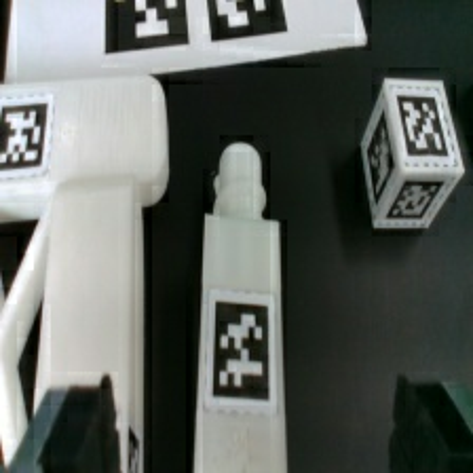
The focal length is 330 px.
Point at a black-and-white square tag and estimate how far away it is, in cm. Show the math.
Pixel: (129, 26)
Edge pixels: (106, 26), (186, 26)
Apparent span = 186 - 106 = 80 px
Real span ≈ 4.7 cm
Distance from the camera = focal length · real span / apparent span = 330 · 4.7 / 80 = 19.4 cm
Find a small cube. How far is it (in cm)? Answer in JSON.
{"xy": [410, 157], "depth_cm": 15.0}
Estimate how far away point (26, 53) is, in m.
0.187
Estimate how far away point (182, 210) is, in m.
0.169
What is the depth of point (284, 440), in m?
0.111
